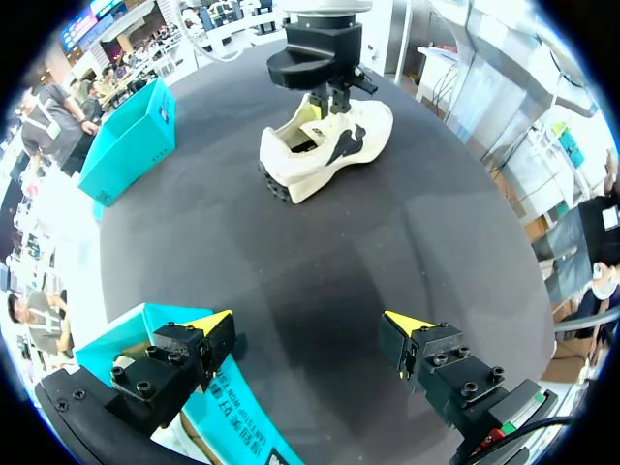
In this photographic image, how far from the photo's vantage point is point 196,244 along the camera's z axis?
32.0 centimetres

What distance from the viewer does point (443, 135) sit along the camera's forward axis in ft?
1.217

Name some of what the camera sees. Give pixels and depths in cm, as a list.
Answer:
- shoe (334, 145): 27.0 cm

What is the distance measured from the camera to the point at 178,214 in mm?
345

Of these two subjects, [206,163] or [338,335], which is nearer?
[338,335]

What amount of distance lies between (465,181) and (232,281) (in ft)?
1.583

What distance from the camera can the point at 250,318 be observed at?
275 mm

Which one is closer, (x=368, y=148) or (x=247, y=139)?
(x=368, y=148)

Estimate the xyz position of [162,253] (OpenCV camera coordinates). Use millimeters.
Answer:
(-280, 31, 320)

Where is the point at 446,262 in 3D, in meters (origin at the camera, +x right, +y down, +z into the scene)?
(0.225, 0.040, 0.279)

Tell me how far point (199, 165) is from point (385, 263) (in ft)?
1.359

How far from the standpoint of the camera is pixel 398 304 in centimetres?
26.6

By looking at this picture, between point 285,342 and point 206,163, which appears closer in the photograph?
point 285,342

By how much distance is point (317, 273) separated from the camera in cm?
29.1

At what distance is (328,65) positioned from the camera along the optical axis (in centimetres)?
14.9

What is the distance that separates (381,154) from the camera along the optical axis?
355mm

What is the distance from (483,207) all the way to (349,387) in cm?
41.4

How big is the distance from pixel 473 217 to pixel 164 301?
0.595 metres
